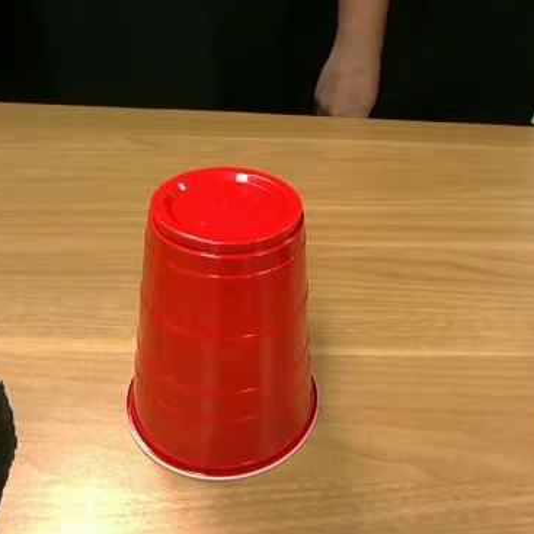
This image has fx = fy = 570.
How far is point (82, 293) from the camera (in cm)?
34.8
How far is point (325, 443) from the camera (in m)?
0.269
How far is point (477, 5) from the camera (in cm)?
61.2
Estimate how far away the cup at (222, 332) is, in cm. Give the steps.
Real span ≈ 13.6 cm
Opposite edges: (222, 168), (222, 477)
Span in pixels = 477 − 168 = 309 px
Distance = focal length × real span ÷ span in pixels = 570 × 13.6 ÷ 309 = 25.1 cm
